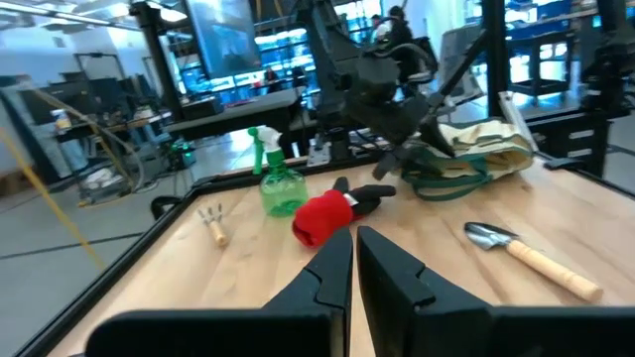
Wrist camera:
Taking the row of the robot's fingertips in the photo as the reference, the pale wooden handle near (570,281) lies below it.
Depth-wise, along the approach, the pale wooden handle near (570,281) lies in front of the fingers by 144mm.
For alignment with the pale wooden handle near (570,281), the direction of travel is right.
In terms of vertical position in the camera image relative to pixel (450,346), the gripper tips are further up.
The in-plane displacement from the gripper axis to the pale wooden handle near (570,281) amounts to 216mm to the right and 128mm down.
